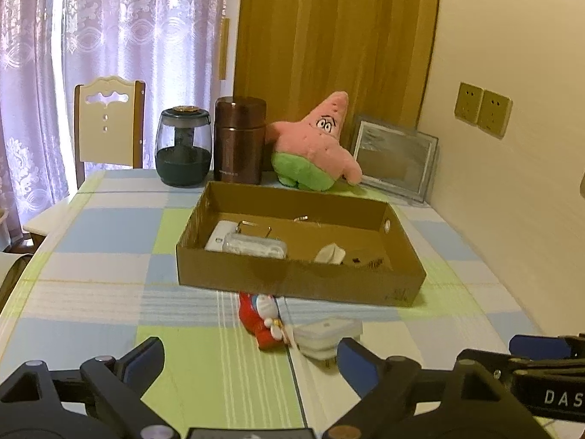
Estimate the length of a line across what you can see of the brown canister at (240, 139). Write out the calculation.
Actual size ≈ 10.5 cm
Opposite edges: (214, 138), (264, 141)
Size in the image = √((264 − 214)² + (141 − 138)²) = 50 px
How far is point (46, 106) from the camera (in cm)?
121.3
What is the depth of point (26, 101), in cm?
117.3
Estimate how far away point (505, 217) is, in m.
0.473
